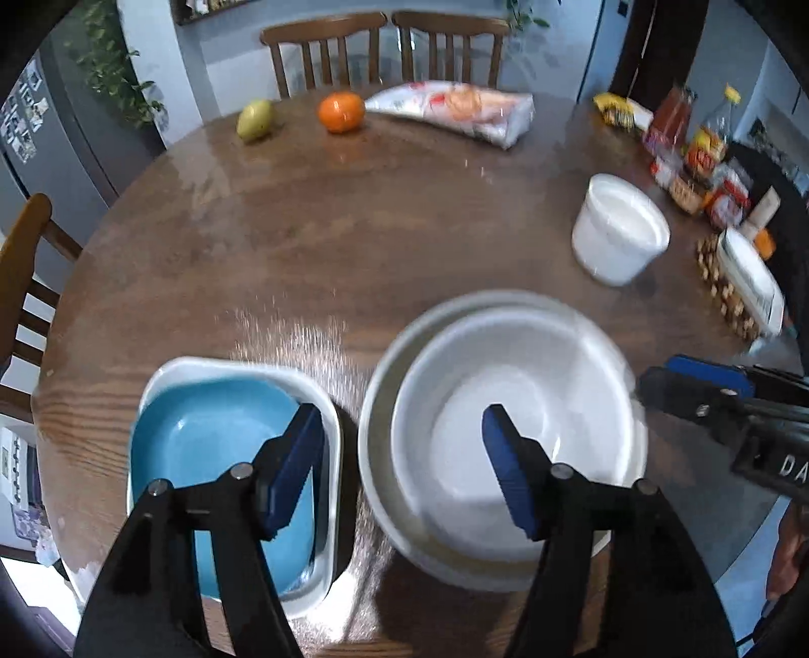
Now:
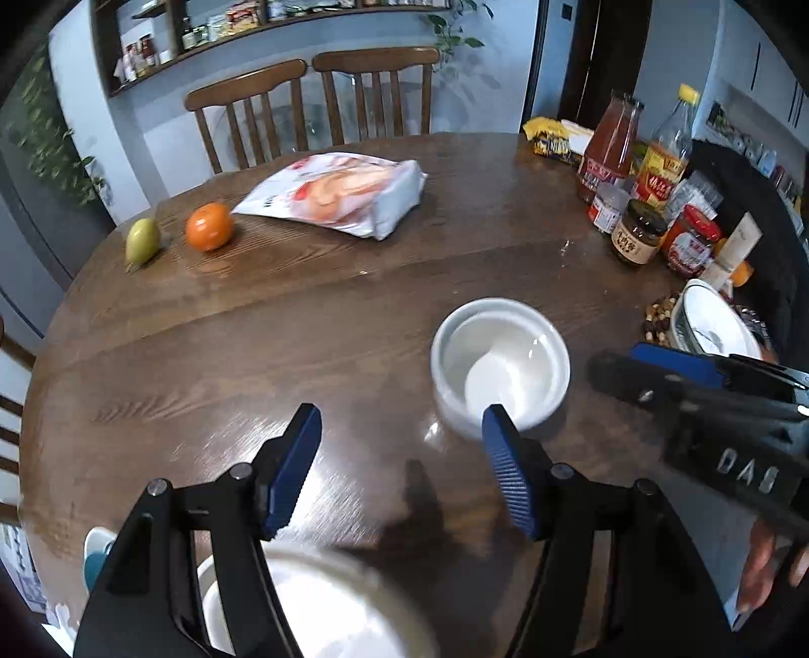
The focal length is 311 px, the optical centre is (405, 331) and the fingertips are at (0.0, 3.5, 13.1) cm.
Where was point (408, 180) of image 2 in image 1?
[527, 108]
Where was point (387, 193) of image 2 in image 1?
[517, 110]
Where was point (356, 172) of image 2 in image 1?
[485, 93]
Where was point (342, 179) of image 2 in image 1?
[475, 94]
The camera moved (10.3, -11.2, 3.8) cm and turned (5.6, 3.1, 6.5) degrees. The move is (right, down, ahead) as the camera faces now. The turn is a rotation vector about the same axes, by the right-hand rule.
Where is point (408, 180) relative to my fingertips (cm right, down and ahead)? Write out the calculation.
In image 1: (527, 108)
Lens distortion: too large to triangulate
Estimated depth: about 29.1 cm
Right of the camera: about 0.2 cm
Down from the camera: about -15.4 cm
Offset = (right, down, depth) - fingertips = (0.2, -15.4, 29.1) - (0.0, 3.5, 13.1) = (0.2, -18.9, 16.0) cm
Would closing now pinch that exact spot? no
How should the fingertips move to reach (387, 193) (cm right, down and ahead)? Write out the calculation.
In image 1: (517, 110)
Lens distortion: too large to triangulate
Estimated depth: about 27.4 cm
Right of the camera: about -1.7 cm
Down from the camera: about -13.1 cm
Offset = (right, down, depth) - fingertips = (-1.7, -13.1, 27.4) - (0.0, 3.5, 13.1) = (-1.7, -16.6, 14.3) cm
Would closing now pinch that exact spot? no
